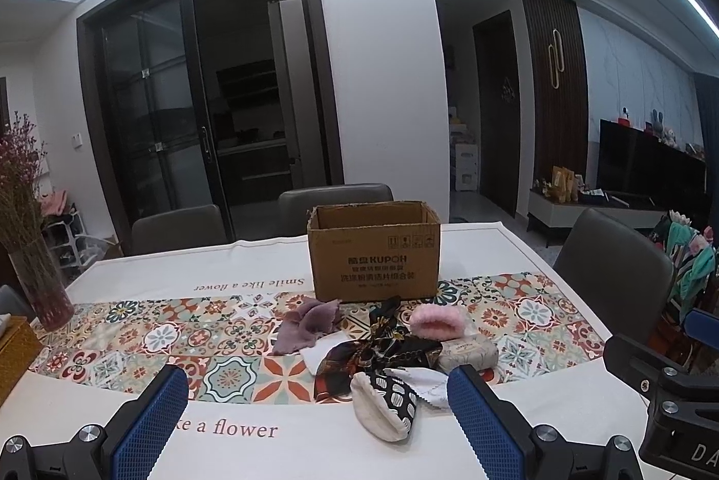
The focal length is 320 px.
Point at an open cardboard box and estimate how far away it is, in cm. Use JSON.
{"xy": [373, 252], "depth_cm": 53.5}
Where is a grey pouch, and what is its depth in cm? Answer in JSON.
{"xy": [467, 355], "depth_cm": 39.5}
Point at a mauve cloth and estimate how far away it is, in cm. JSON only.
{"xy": [308, 325], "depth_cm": 51.5}
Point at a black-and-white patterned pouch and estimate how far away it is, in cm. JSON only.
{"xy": [385, 402], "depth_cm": 33.6}
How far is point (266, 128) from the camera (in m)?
3.50
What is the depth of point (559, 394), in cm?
33.0
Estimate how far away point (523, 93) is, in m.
2.01
